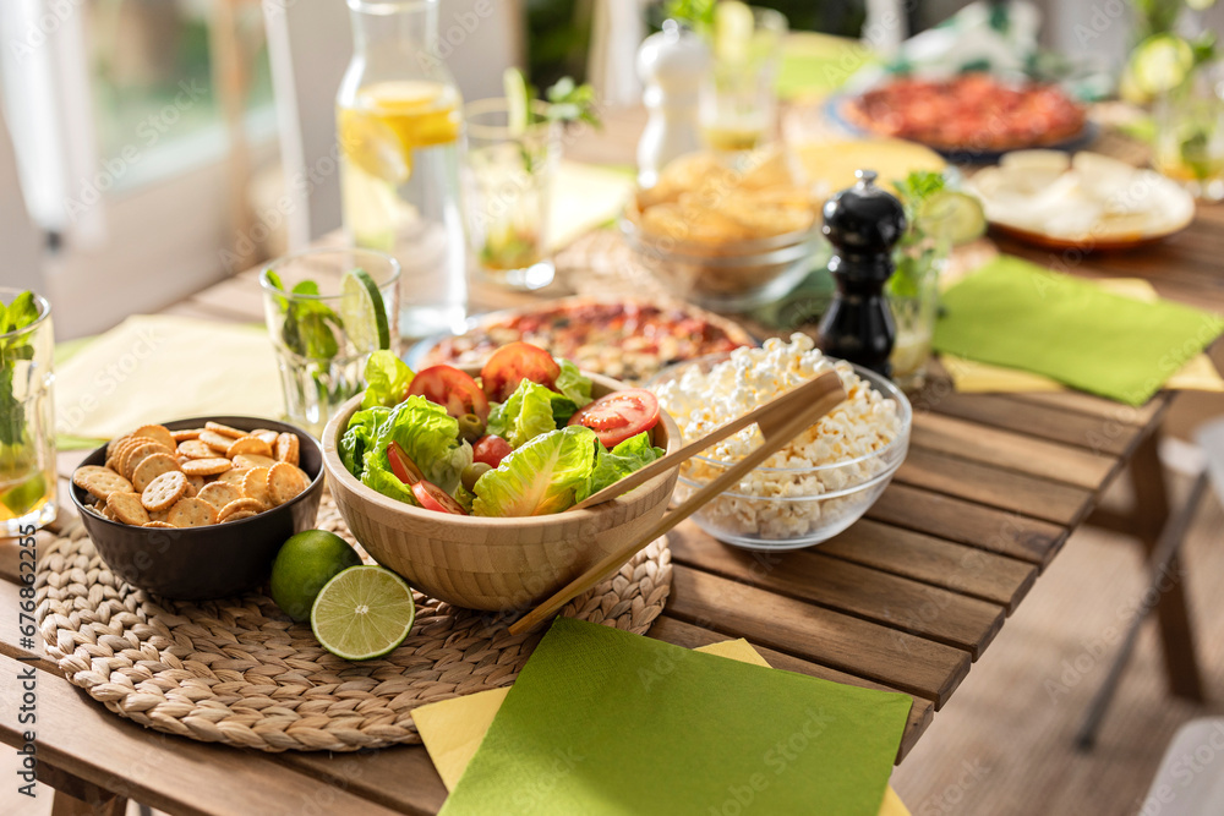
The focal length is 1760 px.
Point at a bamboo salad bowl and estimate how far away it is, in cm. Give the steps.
Location: (492, 541)
Endpoints: (353, 534), (661, 516)
Apparent span = √((661 - 353)² + (534 - 516)²) = 309 px
Real span ≈ 18.3 cm
Distance from the camera = focal length · real span / apparent span = 1760 · 18.3 / 309 = 104.2 cm
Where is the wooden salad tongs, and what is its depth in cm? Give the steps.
Location: (775, 434)
Endpoints: (511, 625), (836, 373)
Apparent span = √((836 - 511)² + (625 - 373)²) = 411 px
Real span ≈ 25.8 cm
Distance from the camera = focal length · real span / apparent span = 1760 · 25.8 / 411 = 110.5 cm
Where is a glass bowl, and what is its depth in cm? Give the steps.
Location: (792, 489)
Endpoints: (675, 499), (900, 465)
Apparent span = √((900 - 675)² + (499 - 465)²) = 228 px
Real span ≈ 15.2 cm
Distance from the camera = focal length · real span / apparent span = 1760 · 15.2 / 228 = 117.3 cm
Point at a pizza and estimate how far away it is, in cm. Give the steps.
Location: (599, 337)
Endpoints: (422, 356), (748, 334)
Apparent span = √((748 - 422)² + (356 - 334)²) = 327 px
Real span ≈ 26.7 cm
Distance from the camera = focal length · real span / apparent span = 1760 · 26.7 / 327 = 143.7 cm
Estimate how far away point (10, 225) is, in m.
1.849
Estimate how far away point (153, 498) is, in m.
1.088
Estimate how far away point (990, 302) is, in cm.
160.8
